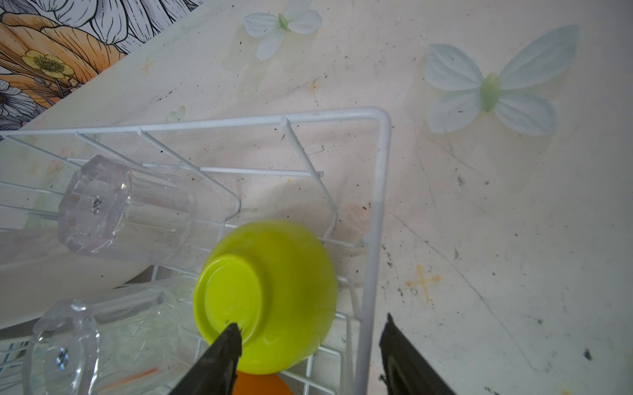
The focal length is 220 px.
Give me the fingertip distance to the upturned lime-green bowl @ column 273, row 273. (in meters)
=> 0.049
